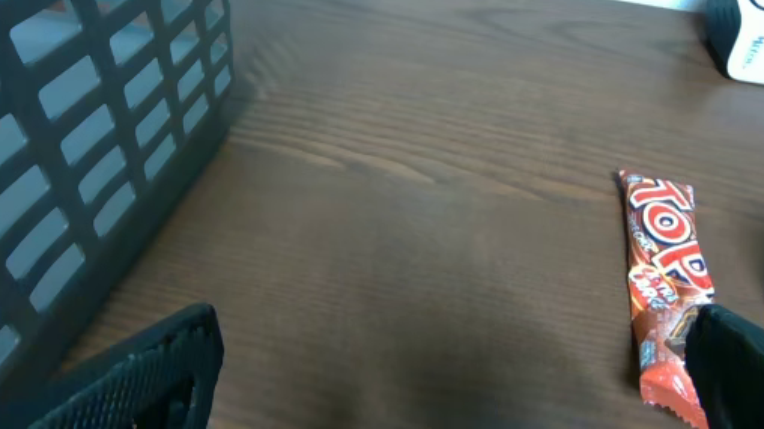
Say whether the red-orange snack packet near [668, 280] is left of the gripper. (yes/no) no
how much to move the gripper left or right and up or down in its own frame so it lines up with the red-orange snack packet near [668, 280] 0.121 metres to the right, 0.106 metres down
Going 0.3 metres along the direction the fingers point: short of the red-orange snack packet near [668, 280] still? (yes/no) no
